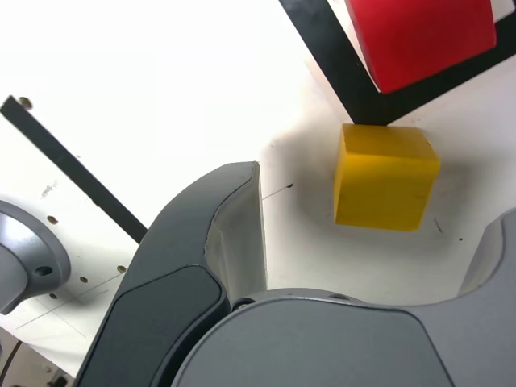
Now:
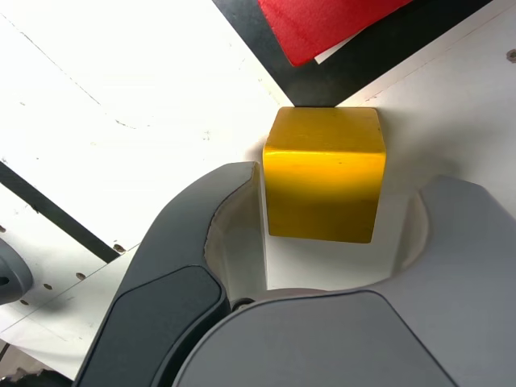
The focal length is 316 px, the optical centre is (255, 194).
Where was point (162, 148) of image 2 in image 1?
[232, 152]
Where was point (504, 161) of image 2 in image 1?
[512, 174]
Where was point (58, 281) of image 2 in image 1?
[96, 274]
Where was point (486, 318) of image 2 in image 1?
out of view
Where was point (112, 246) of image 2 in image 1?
hidden
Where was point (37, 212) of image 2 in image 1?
[96, 205]
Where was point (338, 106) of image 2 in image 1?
[389, 125]
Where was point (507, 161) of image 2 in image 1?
[514, 175]
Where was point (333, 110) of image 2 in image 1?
[386, 127]
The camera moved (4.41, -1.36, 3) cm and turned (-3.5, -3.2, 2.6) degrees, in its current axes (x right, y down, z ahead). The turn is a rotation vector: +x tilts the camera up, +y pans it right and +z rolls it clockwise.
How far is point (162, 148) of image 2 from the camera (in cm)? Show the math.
In image 1: (232, 152)
Lens distortion: small
Without the rotation = (232, 152) rotated by (3.5, 3.2, -2.6) degrees = (247, 133)
Shift in x = 247 − 162 = 85 px
Pixels from centre = 247 − 255 = -8 px
Depth = (focal length × move right − pixels from centre × move ahead) ÷ shift = (316 × 4.41 − (-8) × 3) ÷ 85 = (1393.56 − (-24)) ÷ 85 = 1417.56 ÷ 85 = 16.7 cm
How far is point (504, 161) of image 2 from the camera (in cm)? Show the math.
In image 1: (512, 174)
Lens distortion: small
Without the rotation = (512, 174) rotated by (3.5, 3.2, -2.6) degrees = (543, 140)
Shift in x = 543 − 504 = 39 px
Pixels from centre = 543 − 255 = 288 px
Depth = (focal length × move right − pixels from centre × move ahead) ÷ shift = (316 × 4.41 − 288 × 3) ÷ 39 = (1393.56 − 864) ÷ 39 = 529.56 ÷ 39 = 13.6 cm
